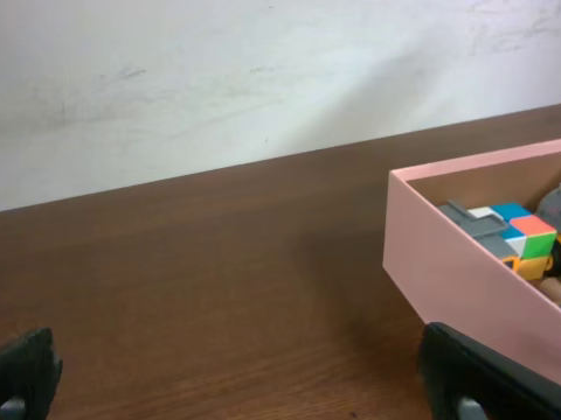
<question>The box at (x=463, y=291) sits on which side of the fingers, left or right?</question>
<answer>right</answer>
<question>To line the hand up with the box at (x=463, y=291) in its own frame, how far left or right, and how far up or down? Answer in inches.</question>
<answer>right: 6 in, then down: 3 in</answer>
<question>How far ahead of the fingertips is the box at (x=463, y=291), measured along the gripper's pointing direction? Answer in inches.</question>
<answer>approx. 5 in</answer>
